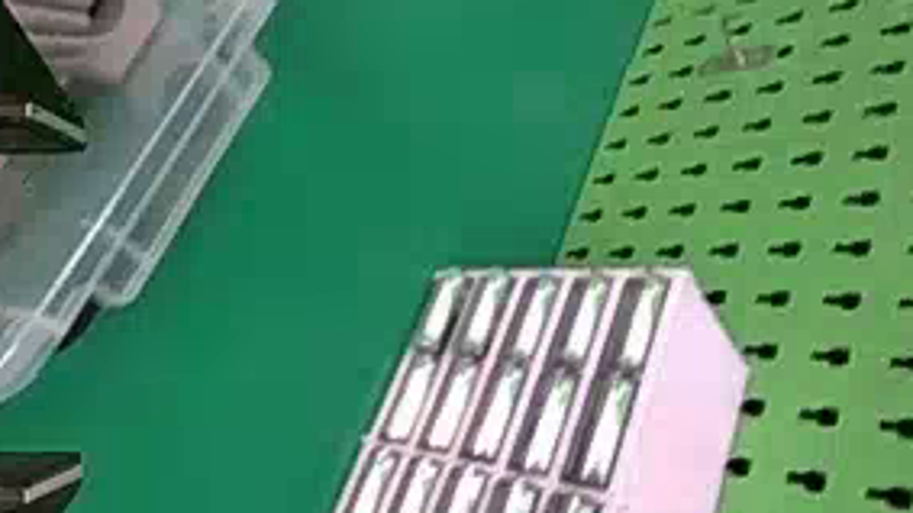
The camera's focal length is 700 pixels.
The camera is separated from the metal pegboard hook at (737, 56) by 745 millimetres.
